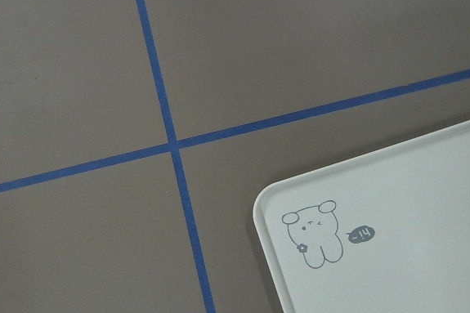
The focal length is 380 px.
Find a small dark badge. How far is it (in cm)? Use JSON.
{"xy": [363, 233], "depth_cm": 40.2}
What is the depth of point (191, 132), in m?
0.431
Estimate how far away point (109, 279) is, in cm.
41.9
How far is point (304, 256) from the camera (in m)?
0.404
